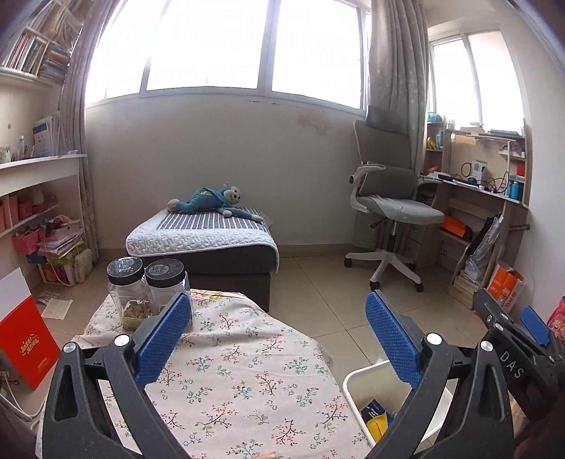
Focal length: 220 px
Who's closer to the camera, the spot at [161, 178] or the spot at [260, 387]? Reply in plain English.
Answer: The nearer to the camera, of the spot at [161, 178] and the spot at [260, 387], is the spot at [260, 387].
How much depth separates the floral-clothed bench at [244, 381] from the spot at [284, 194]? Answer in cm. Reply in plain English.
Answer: The front-to-back separation from the floral-clothed bench at [244, 381] back to the spot at [284, 194] is 102.6 cm.
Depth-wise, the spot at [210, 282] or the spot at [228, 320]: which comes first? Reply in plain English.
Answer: Looking at the spot at [210, 282] and the spot at [228, 320], the camera sits closer to the spot at [228, 320].
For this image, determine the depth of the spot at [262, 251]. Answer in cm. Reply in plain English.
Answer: From the lens, the spot at [262, 251] is about 74.5 cm away.
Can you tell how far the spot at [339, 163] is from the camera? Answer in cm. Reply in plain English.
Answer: The depth of the spot at [339, 163] is 138.8 cm.
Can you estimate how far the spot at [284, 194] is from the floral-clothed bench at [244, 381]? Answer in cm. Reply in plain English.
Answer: The floral-clothed bench at [244, 381] and the spot at [284, 194] sit about 116.1 cm from each other.
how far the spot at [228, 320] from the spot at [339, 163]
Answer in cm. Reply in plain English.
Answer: The 3D distance between the spot at [228, 320] and the spot at [339, 163] comes to 124.3 cm.
